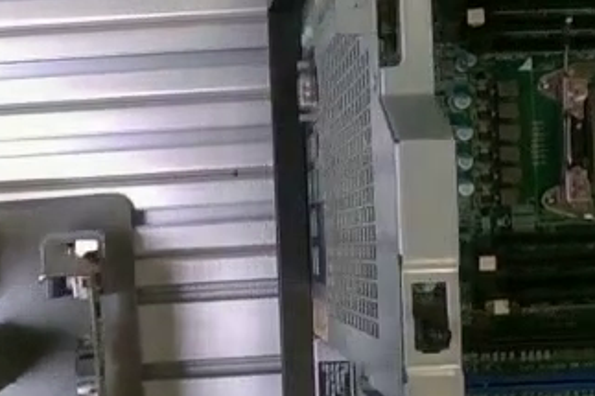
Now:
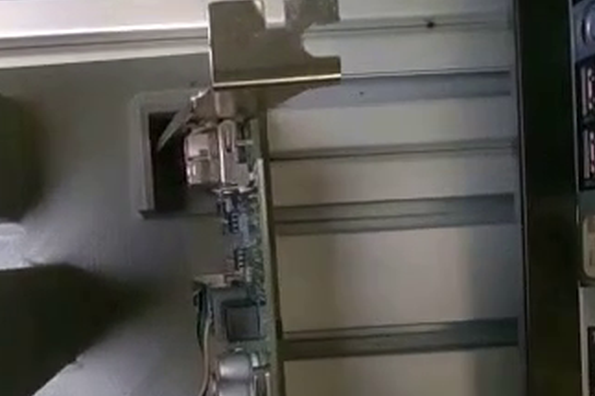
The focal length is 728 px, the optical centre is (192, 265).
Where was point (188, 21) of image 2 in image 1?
[90, 172]
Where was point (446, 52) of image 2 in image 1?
[245, 191]
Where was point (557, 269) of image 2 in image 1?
[301, 328]
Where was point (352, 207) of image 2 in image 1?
[189, 286]
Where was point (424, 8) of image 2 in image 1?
[232, 163]
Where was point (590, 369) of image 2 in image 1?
[320, 387]
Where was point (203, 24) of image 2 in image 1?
[95, 174]
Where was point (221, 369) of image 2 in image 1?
[79, 389]
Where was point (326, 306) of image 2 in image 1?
[171, 347]
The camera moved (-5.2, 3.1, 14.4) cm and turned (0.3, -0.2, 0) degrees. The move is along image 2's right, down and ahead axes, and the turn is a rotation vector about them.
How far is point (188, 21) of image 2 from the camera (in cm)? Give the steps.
Same point in image 1: (90, 172)
Lens distortion: small
Corrected for the turn = (90, 172) rotated by (-0.3, 0.2, 0) degrees = (93, 176)
Shift in y = 176 − 21 = 155 px
Pixels from centre = 176 − 265 = -89 px
Depth = (focal length × move down − pixels from centre × move ahead) ÷ shift = (728 × 3.1 − (-89) × 14.4) ÷ 155 = (2256.8 − (-1281.6)) ÷ 155 = 3538.4 ÷ 155 = 22.8 cm
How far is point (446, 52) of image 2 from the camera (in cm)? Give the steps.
Same point in image 1: (245, 191)
Lens distortion: small
Corrected for the turn = (245, 191) rotated by (-0.3, 0.2, 0) degrees = (248, 195)
Shift in x = 248 − 446 = -198 px
Pixels from centre = 248 − 192 = 56 px
Depth = (focal length × move right − pixels from centre × move ahead) ÷ shift = (728 × (-5.2) − 56 × 14.4) ÷ (-198) = (-3785.6 − 806.4) ÷ (-198) = -4592 ÷ (-198) = 23.2 cm
